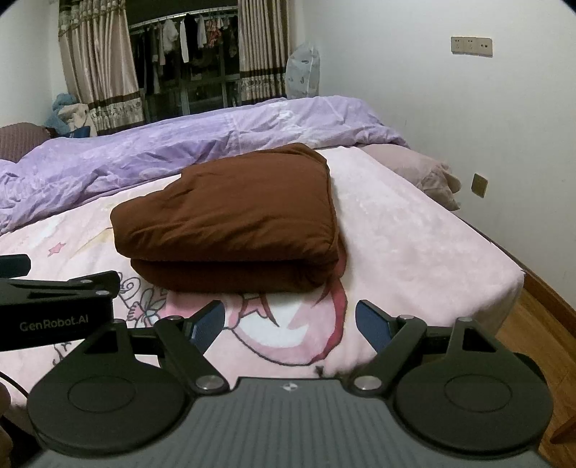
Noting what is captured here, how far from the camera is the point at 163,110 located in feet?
9.925

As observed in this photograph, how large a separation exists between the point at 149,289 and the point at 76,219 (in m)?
0.442

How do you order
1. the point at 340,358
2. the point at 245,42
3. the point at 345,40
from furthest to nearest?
the point at 245,42 → the point at 345,40 → the point at 340,358

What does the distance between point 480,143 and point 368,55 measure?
1058mm

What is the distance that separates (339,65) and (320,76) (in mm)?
448

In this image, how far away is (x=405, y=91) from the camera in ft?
4.299

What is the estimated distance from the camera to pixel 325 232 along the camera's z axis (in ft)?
0.932

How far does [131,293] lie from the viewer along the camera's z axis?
29.4 centimetres

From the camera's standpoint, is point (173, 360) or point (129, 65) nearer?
point (173, 360)

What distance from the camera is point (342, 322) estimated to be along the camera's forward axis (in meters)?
0.262

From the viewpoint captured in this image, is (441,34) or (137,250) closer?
(137,250)

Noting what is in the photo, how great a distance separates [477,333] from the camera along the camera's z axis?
0.072m

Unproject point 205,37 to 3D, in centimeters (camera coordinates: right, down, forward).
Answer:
(-103.3, -243.4, 238.9)

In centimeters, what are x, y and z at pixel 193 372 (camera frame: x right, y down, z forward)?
(-2.5, 3.4, 6.0)

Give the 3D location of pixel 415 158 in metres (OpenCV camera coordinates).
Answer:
(0.357, -0.240, 0.690)

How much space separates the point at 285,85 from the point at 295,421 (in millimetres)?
2934

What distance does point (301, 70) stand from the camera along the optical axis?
7.482 ft

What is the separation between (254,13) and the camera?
197.0 cm

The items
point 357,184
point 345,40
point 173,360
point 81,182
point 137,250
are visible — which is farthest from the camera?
point 345,40

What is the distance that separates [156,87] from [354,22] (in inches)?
101.06

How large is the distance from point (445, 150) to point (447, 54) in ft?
1.710

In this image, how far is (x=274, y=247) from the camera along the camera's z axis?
0.266 meters

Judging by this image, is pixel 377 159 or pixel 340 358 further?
pixel 377 159
